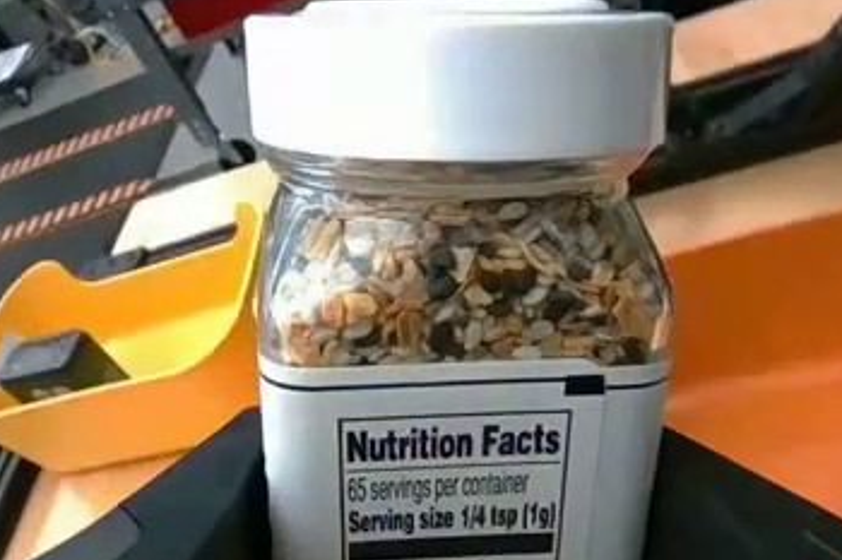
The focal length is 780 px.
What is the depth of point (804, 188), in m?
0.41
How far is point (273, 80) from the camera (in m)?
0.07
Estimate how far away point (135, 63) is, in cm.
352.3
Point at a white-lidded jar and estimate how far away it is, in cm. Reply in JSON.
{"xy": [455, 114], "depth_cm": 6.5}
